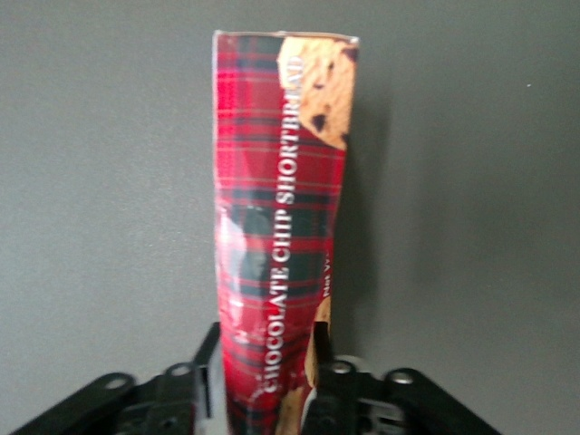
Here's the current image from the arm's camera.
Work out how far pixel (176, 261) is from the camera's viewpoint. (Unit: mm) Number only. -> 191
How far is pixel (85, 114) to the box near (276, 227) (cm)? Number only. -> 14.4
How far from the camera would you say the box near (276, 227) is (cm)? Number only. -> 9.7
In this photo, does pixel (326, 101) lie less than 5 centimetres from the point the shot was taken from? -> No.
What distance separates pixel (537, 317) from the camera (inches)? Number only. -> 7.7
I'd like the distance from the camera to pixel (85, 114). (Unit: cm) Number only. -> 18.0
